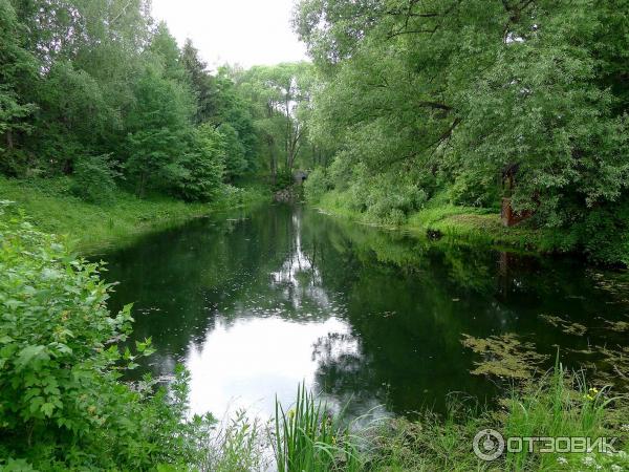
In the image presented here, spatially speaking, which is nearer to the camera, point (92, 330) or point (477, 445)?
point (92, 330)

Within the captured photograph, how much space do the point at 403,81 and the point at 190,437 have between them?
37.3 feet

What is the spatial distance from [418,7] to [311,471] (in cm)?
1278

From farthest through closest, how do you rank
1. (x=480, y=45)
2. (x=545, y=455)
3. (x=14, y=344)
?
(x=480, y=45) > (x=545, y=455) > (x=14, y=344)

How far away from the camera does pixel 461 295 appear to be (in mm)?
10602

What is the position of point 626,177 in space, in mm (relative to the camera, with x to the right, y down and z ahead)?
(7898, -1473, 10812)

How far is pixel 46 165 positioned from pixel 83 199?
253cm

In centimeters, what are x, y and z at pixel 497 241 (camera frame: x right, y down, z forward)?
(726, 23, 1695)

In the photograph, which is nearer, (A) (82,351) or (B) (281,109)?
(A) (82,351)

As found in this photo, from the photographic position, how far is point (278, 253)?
1647 cm

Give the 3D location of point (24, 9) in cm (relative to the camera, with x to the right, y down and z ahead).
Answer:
(-1288, -1004, 1897)

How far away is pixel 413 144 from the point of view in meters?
13.8

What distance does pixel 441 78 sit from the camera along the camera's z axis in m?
12.3

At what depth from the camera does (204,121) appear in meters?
43.1

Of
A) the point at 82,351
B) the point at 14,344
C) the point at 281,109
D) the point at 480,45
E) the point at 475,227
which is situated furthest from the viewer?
the point at 281,109

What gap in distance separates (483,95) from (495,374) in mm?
6735

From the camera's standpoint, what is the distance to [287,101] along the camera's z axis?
5131 cm

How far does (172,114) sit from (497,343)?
23.2 m

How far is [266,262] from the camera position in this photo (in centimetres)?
1460

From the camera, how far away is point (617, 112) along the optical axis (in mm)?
12383

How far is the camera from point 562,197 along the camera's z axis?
525 inches

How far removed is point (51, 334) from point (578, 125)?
11.6 m

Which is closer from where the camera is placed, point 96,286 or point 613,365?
point 96,286
